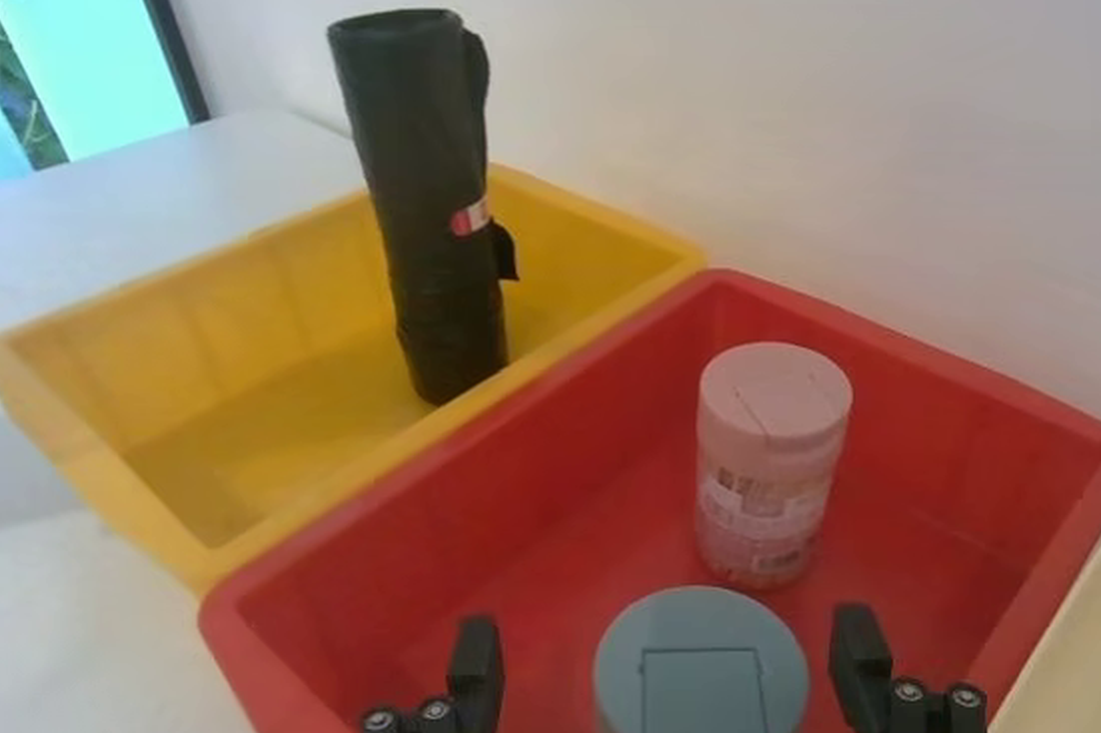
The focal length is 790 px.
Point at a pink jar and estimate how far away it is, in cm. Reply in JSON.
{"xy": [776, 402], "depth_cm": 24.6}
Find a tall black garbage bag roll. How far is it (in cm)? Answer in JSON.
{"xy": [410, 66], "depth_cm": 26.4}
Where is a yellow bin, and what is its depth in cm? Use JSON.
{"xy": [220, 398], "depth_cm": 36.4}
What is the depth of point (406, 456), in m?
0.25
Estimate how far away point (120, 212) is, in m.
0.51
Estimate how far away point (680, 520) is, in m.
0.31
